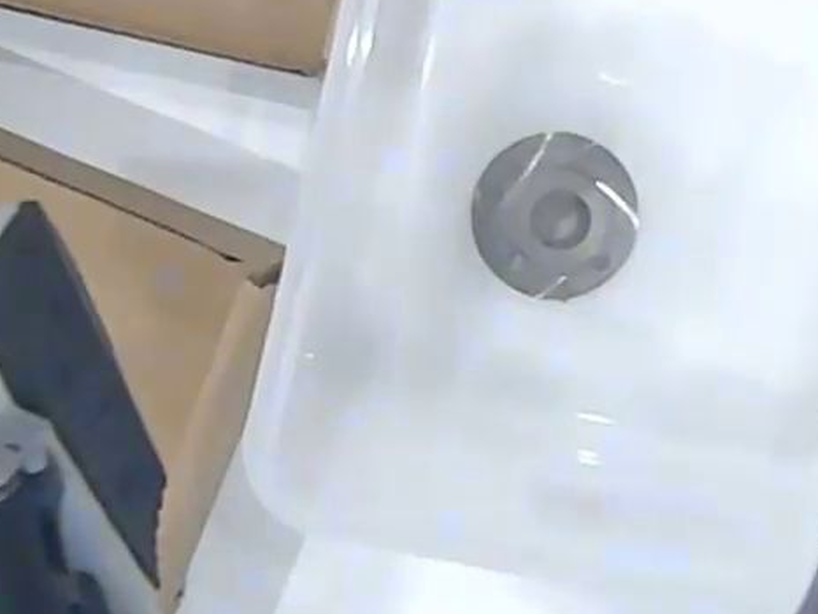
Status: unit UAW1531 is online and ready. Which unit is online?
Unit UAW1531 is online.
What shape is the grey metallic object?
A round disc
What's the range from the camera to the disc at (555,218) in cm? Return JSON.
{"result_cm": 26.8}
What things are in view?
A grey disc in a clear plastic bin, brown cardboard boxes, a white surface and part of a dark gripper.
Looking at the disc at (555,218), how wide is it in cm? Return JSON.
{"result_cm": 5.3}
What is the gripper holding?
Nothing
